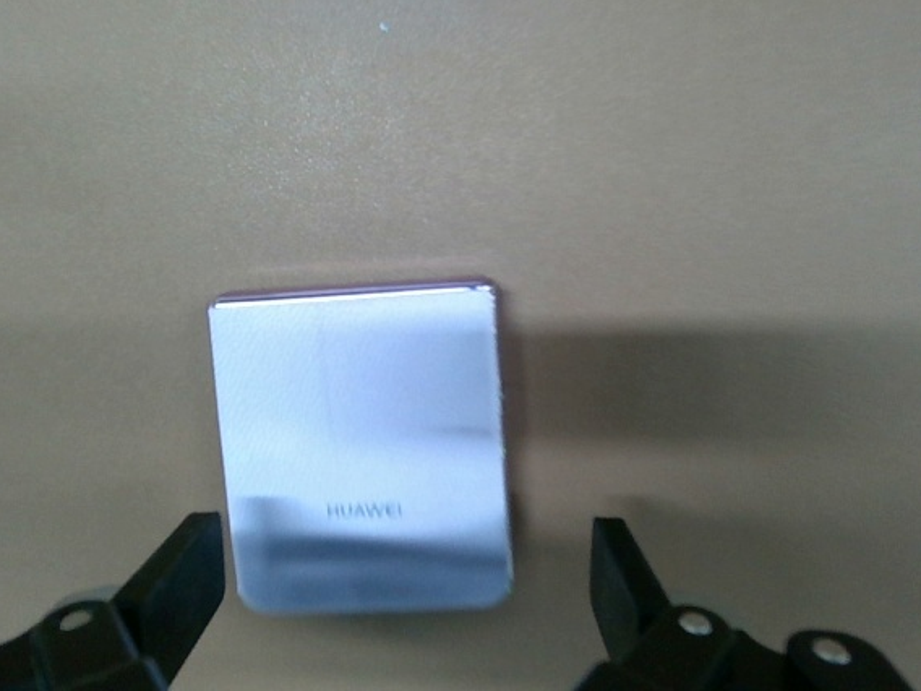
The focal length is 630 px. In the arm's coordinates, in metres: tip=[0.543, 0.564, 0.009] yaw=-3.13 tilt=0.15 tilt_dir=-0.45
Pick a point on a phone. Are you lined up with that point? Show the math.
Phone: pixel (362, 448)
Where the gripper would land: (413, 531)
Gap right in the picture ≈ -0.013 m
Gap up in the picture ≈ 0.022 m
Picture right, in the arm's axes = (cos(yaw), sin(yaw)) = (cos(-3.13), sin(-3.13)) = (-1.000, -0.012)
Picture up, in the arm's axes = (-sin(yaw), cos(yaw)) = (0.012, -1.000)
Move = gap right × picture right + gap up × picture up = -0.013 × (-1.000, -0.012) + 0.022 × (0.012, -1.000) = (0.013, -0.022) m
Goal = tip + move = (0.543, 0.564) + (0.013, -0.022) = (0.556, 0.542) m
Distance to move = √(0.013² + (-0.022)²) = 0.026 m
Lined up (within 0.02 m)? 0.026 ≥ 0.02, so no
